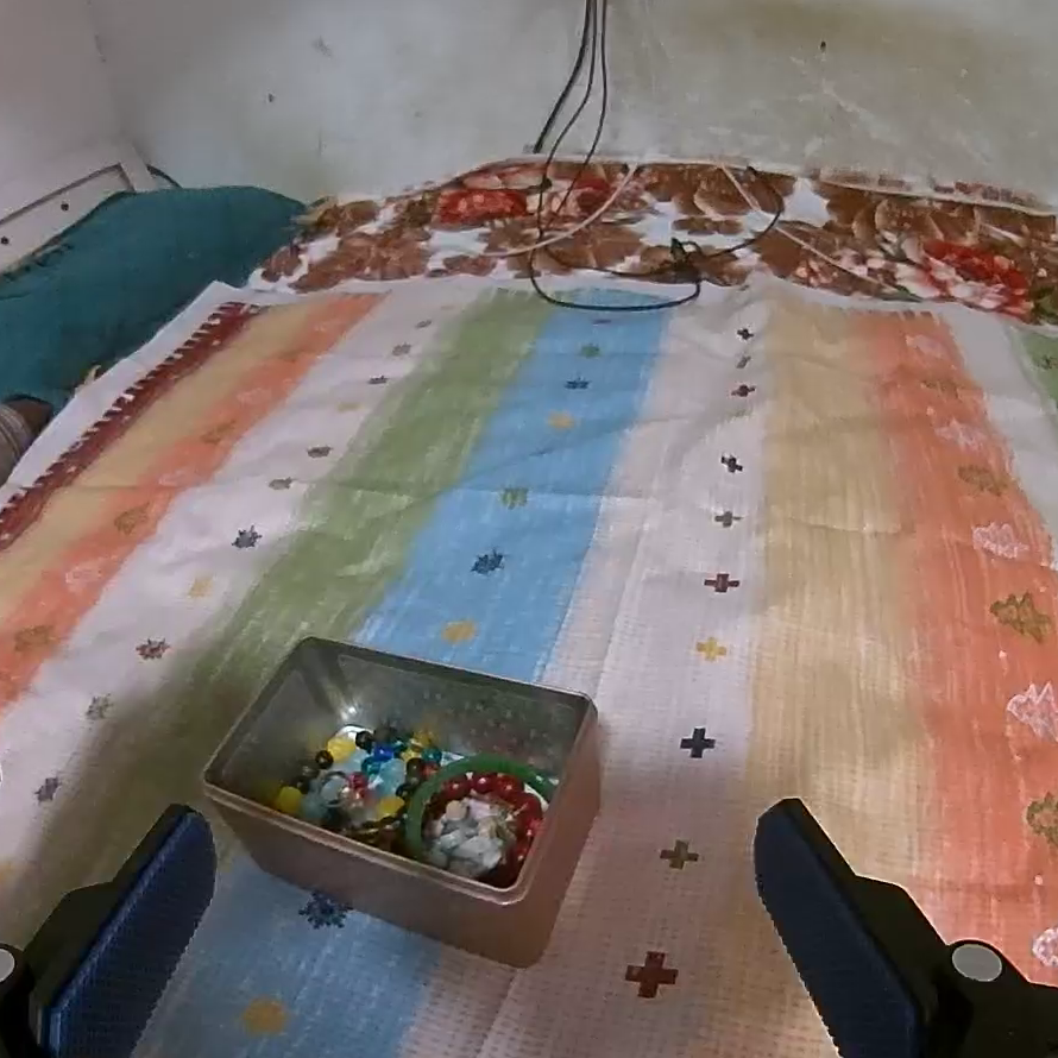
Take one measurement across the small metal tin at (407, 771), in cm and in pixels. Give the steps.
Actual size ≈ 10.9 cm
Endpoints: (357, 907), (447, 667)
Size in pixels = √((447 - 357)² + (907 - 667)²) = 256 px
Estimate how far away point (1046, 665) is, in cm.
32.4
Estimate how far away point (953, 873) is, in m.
0.259
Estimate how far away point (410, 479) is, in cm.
52.8
